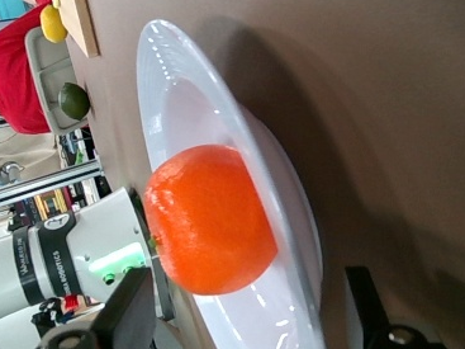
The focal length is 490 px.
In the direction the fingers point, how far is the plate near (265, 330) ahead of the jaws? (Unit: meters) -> 0.092 m
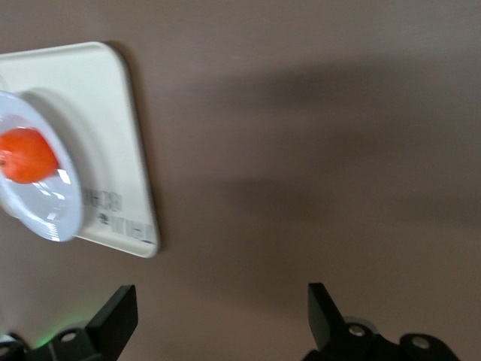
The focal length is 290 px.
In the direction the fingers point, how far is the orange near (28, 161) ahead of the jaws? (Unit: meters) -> 0.212 m
